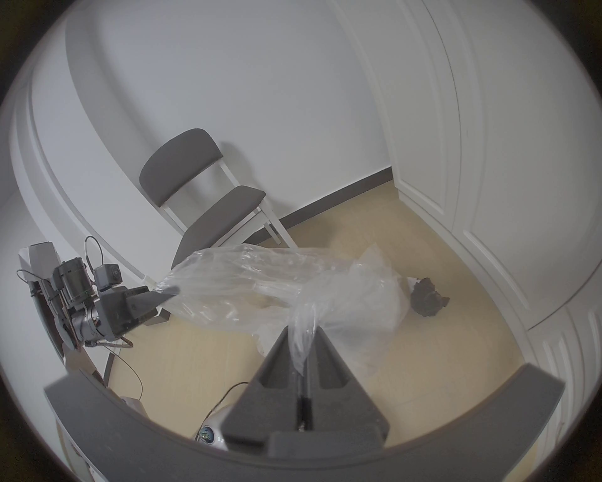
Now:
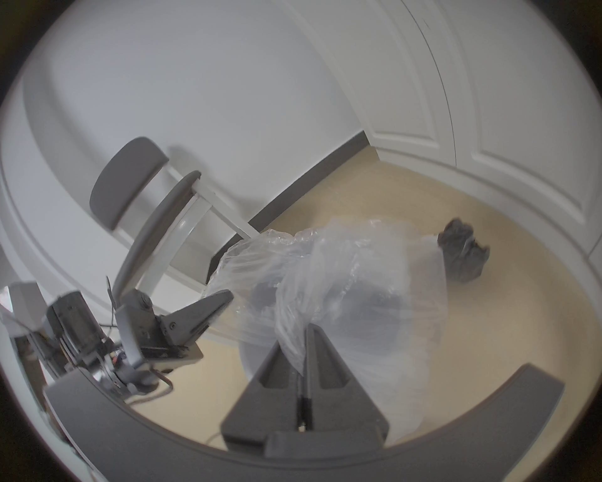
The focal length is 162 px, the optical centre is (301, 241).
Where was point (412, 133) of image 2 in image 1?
[428, 195]
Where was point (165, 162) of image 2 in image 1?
[219, 158]
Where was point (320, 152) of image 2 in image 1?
[351, 177]
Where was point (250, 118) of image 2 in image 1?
[300, 135]
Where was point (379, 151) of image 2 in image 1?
[400, 192]
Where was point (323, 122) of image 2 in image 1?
[360, 153]
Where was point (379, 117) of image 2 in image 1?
[407, 172]
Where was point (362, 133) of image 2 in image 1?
[389, 168]
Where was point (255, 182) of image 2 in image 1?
[291, 190]
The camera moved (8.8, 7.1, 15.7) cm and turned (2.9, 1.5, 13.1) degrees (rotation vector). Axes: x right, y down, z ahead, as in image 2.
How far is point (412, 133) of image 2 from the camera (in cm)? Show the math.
In image 1: (428, 195)
Lens distortion: too large to triangulate
Depth by eye ≈ 36.1 cm
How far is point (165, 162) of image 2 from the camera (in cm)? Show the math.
In image 1: (219, 158)
Lens distortion: too large to triangulate
Depth by eye ≈ 50.2 cm
